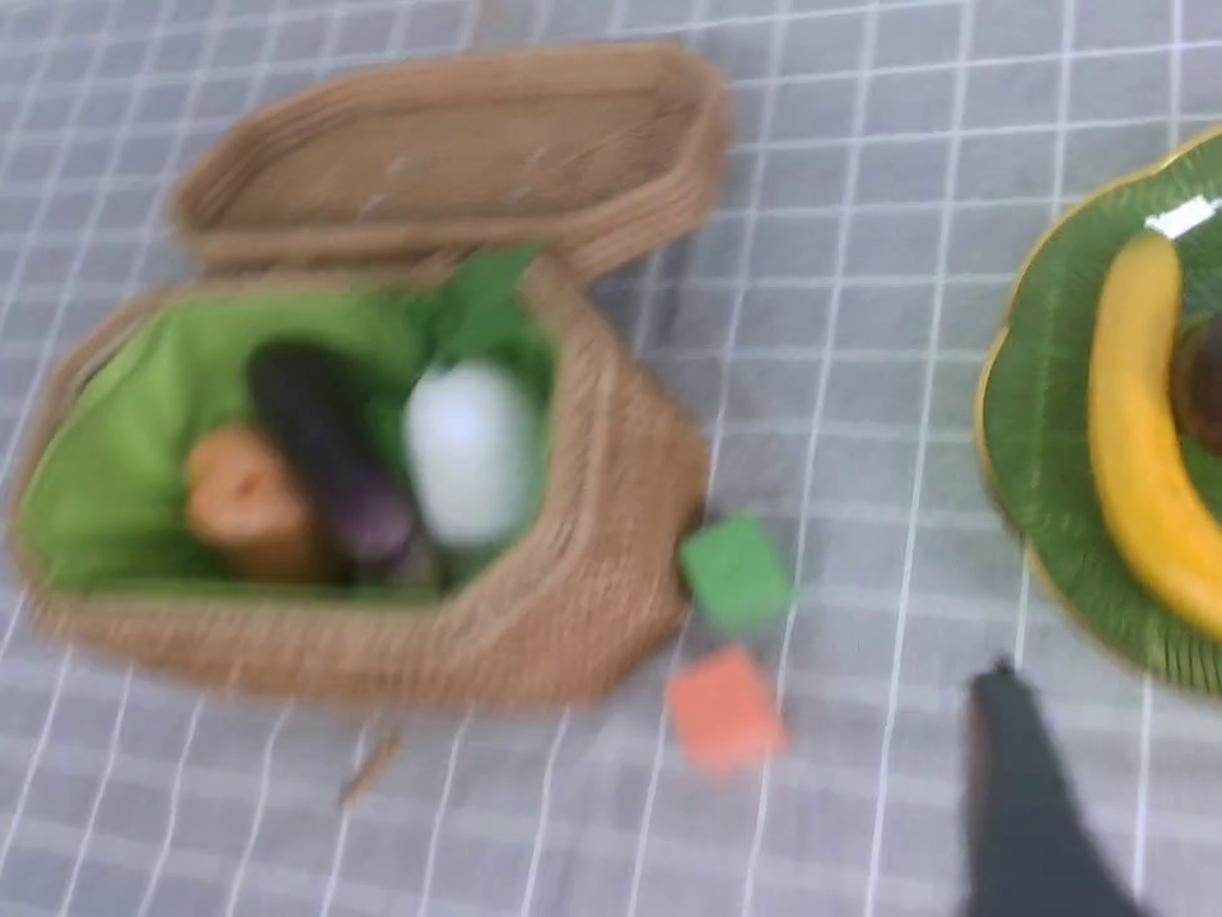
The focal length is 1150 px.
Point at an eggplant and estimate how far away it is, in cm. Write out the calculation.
Pixel: (306, 386)
Edge pixels: (284, 339), (385, 585)
Size in the image = √((385 - 284)² + (585 - 339)²) = 266 px
Real size ≈ 11.6 cm
Distance = focal length · real size / size in the image = 1150 · 11.6 / 266 = 50.2 cm
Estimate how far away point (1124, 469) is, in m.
0.45
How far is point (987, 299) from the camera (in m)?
0.53
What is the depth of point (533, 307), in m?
0.43
